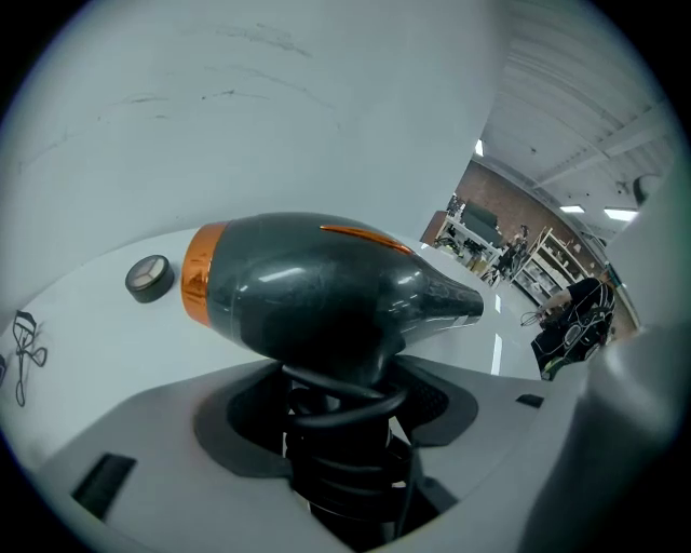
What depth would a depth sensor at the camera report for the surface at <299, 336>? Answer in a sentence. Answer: Its depth is about 0.078m.
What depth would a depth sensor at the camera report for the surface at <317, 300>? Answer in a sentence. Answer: Its depth is about 0.074m.
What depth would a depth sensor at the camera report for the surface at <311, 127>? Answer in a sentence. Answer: Its depth is about 0.211m.
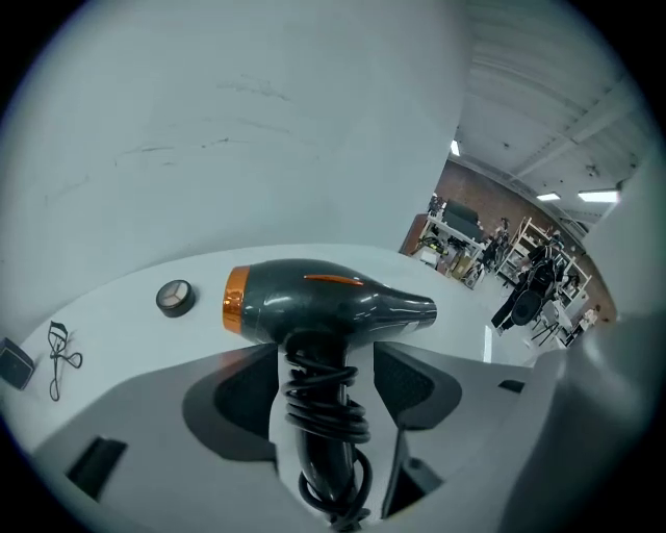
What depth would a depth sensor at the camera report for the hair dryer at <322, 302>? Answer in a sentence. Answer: Its depth is about 0.094m.
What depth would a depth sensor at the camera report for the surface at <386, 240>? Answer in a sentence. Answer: Its depth is about 0.904m.
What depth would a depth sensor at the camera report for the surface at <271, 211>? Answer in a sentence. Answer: Its depth is about 0.303m.
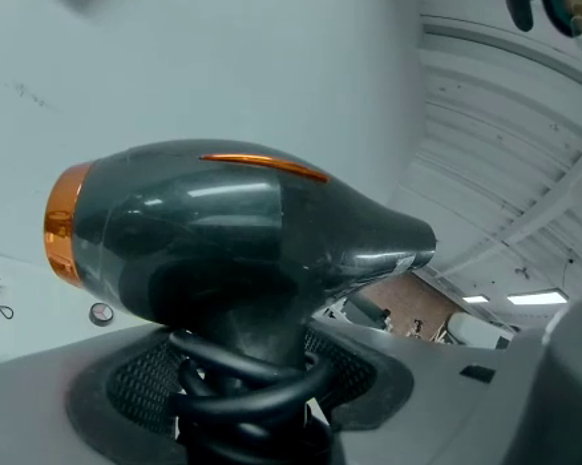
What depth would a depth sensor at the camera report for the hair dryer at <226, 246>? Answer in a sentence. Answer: Its depth is about 0.067m.
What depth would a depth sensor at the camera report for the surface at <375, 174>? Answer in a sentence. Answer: Its depth is about 1.154m.
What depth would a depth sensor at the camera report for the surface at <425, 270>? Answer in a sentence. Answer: Its depth is about 5.335m.
